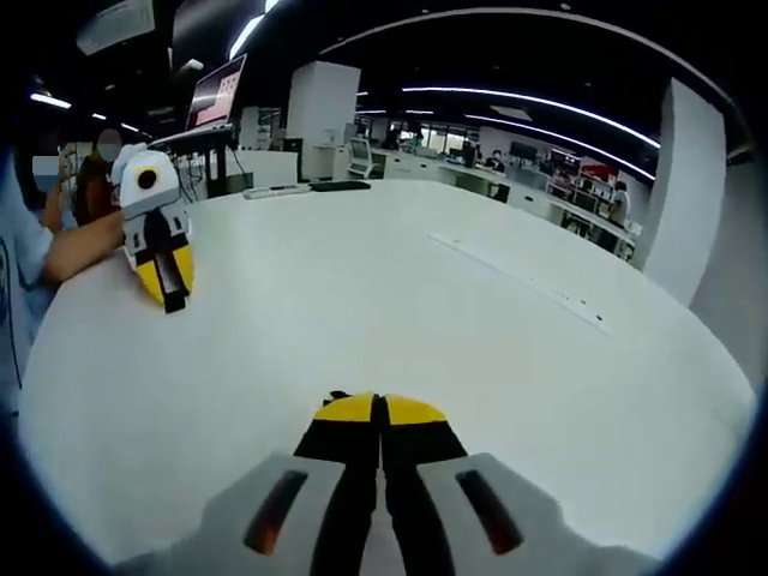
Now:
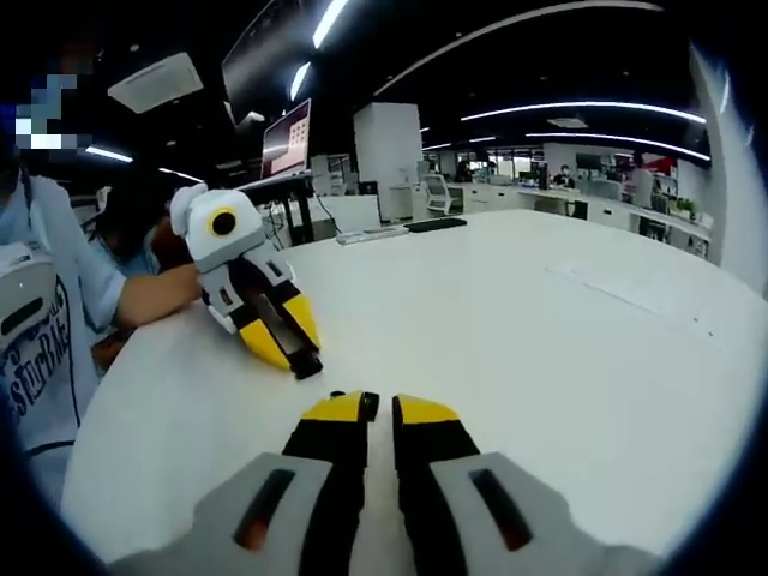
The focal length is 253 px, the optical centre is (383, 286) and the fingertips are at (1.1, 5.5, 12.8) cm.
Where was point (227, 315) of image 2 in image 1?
[133, 254]
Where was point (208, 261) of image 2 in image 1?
[131, 209]
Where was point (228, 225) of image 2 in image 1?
[150, 181]
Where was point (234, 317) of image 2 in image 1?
[137, 257]
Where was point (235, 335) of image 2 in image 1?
[135, 273]
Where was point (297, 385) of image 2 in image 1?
[167, 318]
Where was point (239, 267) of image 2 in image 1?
[153, 217]
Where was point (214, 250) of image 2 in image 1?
[137, 200]
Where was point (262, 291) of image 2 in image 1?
[162, 239]
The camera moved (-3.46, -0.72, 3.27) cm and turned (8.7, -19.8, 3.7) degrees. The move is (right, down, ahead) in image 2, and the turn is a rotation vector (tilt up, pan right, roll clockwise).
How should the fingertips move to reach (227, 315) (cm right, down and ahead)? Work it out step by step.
Match in image 1: (133, 254)
Lens distortion: too large to triangulate
Estimated depth ≈ 18.3 cm
Right of the camera ≈ -13.2 cm
Down from the camera ≈ 2.4 cm
Offset = (right, down, depth) - fingertips = (-13.2, 2.4, 18.3) - (1.1, 5.5, 12.8) = (-14.3, -3.1, 5.5) cm
If I closed now, would that point be between the fingertips? no
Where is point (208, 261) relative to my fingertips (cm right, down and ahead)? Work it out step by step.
Match in image 1: (131, 209)
Lens distortion: too large to triangulate
Estimated depth ≈ 18.5 cm
Right of the camera ≈ -15.7 cm
Down from the camera ≈ -2.3 cm
Offset = (right, down, depth) - fingertips = (-15.7, -2.3, 18.5) - (1.1, 5.5, 12.8) = (-16.8, -7.8, 5.7) cm
If I closed now, would that point be between the fingertips? no
